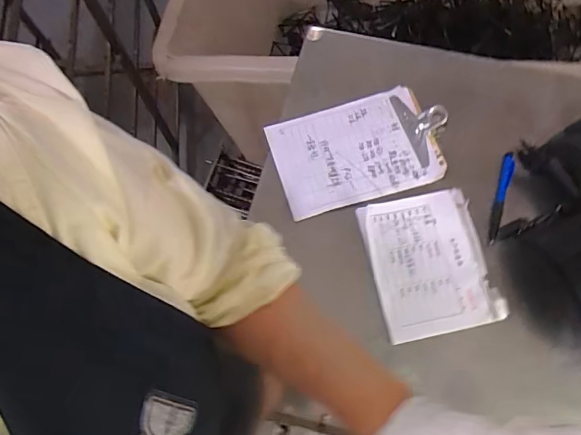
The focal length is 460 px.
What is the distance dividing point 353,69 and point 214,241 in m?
0.511

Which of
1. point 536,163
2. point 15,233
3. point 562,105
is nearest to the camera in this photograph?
point 15,233

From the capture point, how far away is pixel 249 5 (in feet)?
4.138

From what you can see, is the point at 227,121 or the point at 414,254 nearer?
the point at 414,254

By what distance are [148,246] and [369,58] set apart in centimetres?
55.3

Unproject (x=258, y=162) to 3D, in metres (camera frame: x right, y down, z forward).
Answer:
(-0.077, -0.131, 1.100)

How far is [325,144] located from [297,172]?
59mm

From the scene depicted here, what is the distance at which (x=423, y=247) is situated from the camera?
587 millimetres

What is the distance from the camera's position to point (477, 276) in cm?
57.2

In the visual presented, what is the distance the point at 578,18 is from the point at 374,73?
1081 millimetres

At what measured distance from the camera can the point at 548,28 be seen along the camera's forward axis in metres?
1.444

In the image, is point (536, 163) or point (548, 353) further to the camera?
point (536, 163)

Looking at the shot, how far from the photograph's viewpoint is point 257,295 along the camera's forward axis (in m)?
0.368

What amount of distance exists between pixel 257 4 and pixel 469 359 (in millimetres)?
1087

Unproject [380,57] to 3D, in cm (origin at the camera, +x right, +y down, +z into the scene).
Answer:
(14.2, -25.3, 72.5)

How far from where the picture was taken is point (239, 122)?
0.997 m

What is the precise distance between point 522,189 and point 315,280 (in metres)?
0.317

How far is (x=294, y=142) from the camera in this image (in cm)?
63.8

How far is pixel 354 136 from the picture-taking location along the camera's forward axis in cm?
63.9

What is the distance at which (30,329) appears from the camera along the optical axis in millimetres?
223

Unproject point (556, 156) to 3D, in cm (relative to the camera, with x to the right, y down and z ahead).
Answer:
(34.7, -7.9, 59.9)

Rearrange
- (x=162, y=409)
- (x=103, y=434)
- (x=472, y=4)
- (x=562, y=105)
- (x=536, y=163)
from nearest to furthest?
(x=103, y=434) → (x=162, y=409) → (x=536, y=163) → (x=562, y=105) → (x=472, y=4)

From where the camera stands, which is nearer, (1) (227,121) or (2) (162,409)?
(2) (162,409)
